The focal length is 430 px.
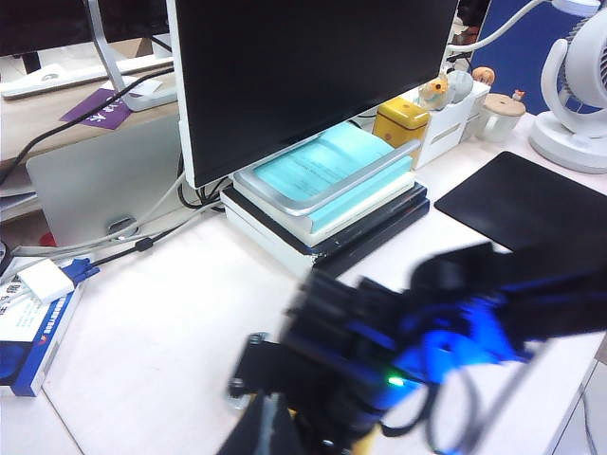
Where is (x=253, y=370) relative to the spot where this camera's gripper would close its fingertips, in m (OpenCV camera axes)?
(-0.041, 0.084, 0.277)

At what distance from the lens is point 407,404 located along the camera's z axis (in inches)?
19.46

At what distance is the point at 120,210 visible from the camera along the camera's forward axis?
0.63 meters

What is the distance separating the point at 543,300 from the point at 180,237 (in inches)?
21.45

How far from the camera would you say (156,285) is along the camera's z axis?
23.20 inches

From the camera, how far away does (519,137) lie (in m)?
1.04

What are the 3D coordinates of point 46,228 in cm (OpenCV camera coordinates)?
(-38.3, 0.0, 62.7)

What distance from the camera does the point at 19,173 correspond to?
1.845 ft

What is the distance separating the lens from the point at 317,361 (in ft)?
1.00

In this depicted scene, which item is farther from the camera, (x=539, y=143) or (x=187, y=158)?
(x=539, y=143)

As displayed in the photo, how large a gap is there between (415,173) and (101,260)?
0.59 meters

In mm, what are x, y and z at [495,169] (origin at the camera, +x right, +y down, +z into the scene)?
(387, -125, 909)

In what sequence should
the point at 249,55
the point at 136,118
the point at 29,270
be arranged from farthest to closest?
1. the point at 136,118
2. the point at 29,270
3. the point at 249,55

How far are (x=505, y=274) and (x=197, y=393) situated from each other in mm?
366

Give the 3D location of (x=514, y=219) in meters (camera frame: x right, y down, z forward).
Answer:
(0.367, -0.017, 0.781)

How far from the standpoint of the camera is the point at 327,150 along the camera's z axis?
0.71 m

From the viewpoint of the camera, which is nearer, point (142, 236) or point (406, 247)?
point (142, 236)

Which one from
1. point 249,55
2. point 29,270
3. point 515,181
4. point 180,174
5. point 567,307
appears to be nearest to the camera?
point 567,307

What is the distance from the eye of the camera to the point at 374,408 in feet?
1.05

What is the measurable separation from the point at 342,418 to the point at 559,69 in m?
0.83

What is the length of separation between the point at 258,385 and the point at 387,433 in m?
0.17

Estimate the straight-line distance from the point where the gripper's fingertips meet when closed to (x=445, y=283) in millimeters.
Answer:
194

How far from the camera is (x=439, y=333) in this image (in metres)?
0.25

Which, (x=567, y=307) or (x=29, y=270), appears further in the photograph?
(x=29, y=270)

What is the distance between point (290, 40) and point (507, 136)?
2.377ft

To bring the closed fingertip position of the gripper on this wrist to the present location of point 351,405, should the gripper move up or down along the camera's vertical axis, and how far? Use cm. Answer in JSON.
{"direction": "down", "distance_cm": 9.6}

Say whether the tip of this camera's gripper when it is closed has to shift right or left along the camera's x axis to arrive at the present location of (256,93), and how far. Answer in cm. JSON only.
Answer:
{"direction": "left", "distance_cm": 4.9}
